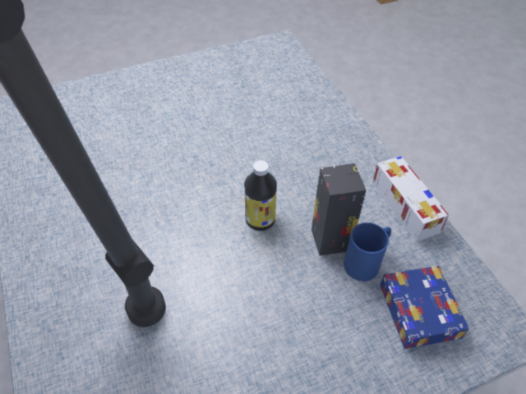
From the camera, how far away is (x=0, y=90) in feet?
8.370

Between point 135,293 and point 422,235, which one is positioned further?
point 422,235

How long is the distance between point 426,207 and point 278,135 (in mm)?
439

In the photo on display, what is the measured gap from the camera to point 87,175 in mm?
647

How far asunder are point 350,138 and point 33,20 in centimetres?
248.0

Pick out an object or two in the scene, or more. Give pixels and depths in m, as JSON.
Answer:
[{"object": "box", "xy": [409, 199], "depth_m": 1.099}]

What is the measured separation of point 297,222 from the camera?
1141 mm

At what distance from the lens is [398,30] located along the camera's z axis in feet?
9.653

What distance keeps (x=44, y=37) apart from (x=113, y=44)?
1.362 ft

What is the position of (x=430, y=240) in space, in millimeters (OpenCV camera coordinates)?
(373, 98, 1112)

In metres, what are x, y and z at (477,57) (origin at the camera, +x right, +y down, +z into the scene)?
(1.195, -0.782, 2.779)

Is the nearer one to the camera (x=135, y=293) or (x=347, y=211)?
(x=135, y=293)

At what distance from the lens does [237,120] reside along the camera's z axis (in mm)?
1364

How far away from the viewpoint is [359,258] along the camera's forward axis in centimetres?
98.6

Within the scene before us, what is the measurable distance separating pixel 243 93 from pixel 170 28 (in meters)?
1.722

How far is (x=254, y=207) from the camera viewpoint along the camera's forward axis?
1063mm

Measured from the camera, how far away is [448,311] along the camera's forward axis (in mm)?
951

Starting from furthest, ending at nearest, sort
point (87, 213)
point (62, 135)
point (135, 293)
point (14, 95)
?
point (135, 293)
point (87, 213)
point (62, 135)
point (14, 95)
